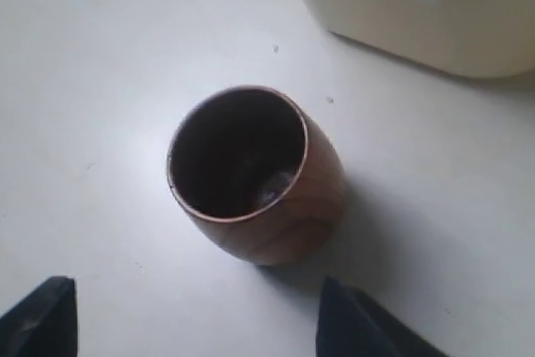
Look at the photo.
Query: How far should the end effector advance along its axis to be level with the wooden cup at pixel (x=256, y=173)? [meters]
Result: Close to 0.163 m.
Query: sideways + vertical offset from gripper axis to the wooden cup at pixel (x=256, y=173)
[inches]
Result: You'd move 1.3 in right and 1.0 in down.
